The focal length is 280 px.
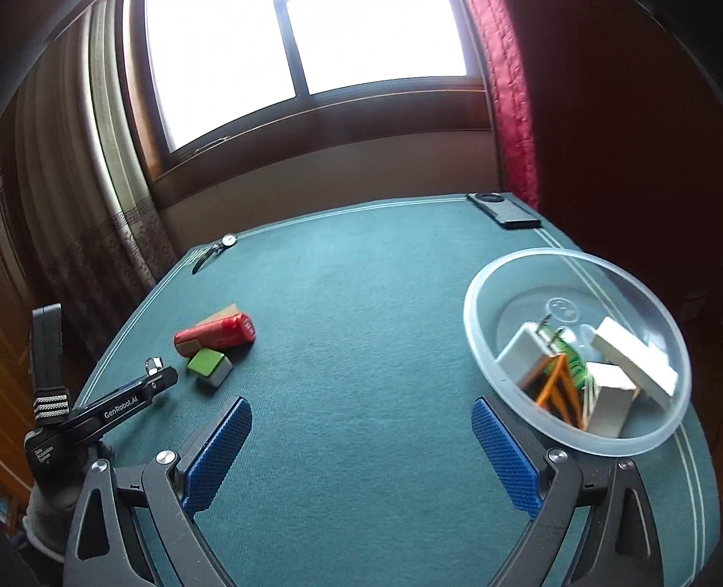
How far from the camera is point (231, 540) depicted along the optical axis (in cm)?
12.5

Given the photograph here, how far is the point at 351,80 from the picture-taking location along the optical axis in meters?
0.572

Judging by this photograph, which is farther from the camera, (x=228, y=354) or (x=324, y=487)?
(x=228, y=354)

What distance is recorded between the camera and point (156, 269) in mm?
734

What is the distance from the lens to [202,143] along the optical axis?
635 millimetres

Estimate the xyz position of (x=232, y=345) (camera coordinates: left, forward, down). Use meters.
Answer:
(0.130, 0.255, 0.027)

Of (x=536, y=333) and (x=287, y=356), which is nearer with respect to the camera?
(x=536, y=333)

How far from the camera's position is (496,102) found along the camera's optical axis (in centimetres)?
40.5

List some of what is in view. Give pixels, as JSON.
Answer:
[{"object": "clear bowl", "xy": [574, 276]}]

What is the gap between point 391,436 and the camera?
0.568ft

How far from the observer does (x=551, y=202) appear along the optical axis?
0.391 m

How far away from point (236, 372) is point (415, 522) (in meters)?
0.201

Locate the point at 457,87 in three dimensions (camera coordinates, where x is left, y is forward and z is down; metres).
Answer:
(-0.237, 0.493, -0.583)

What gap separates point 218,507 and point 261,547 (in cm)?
4.6

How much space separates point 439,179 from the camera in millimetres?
626

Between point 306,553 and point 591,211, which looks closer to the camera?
point 306,553

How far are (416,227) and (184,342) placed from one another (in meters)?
0.350

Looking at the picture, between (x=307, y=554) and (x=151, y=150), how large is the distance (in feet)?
3.551
